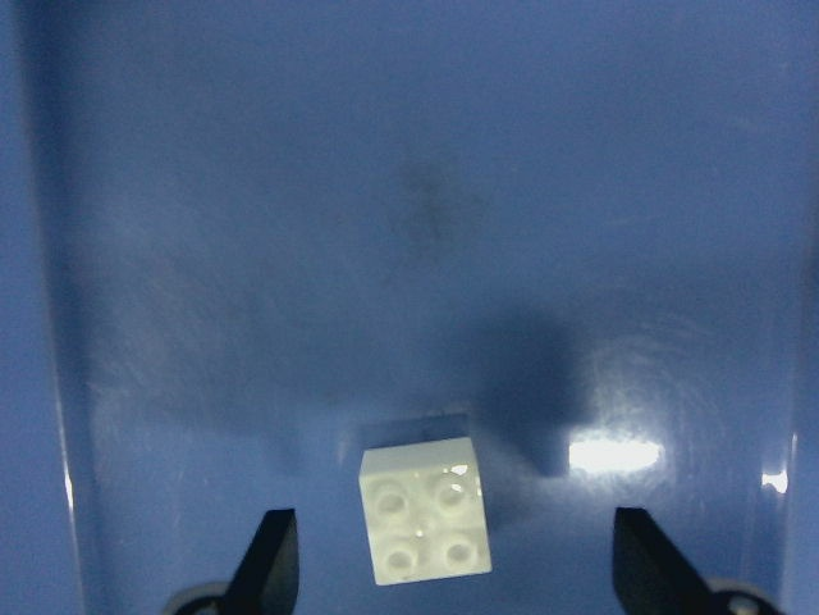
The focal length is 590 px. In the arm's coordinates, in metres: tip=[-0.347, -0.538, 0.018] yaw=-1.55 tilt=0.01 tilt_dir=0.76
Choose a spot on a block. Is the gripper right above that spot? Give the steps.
Block: at (422, 496)
Spot straight below the gripper: (458, 520)
Offset right in the picture ≈ -0.010 m
Offset up in the picture ≈ 0.007 m
Picture right, in the arm's axes = (cos(yaw), sin(yaw)) = (cos(-1.55), sin(-1.55)) = (0.021, -1.000)
Picture up, in the arm's axes = (-sin(yaw), cos(yaw)) = (1.000, 0.021)
Move = offset right × picture right + offset up × picture up = -0.010 × (0.021, -1.000) + 0.007 × (1.000, 0.021) = (0.007, 0.010) m
New position = tip + move = (-0.347, -0.538) + (0.007, 0.010) = (-0.340, -0.528) m
Distance to move = √(0.007² + 0.010²) = 0.012 m
Lined up (within 0.02 m)? 0.012 < 0.02, so yes
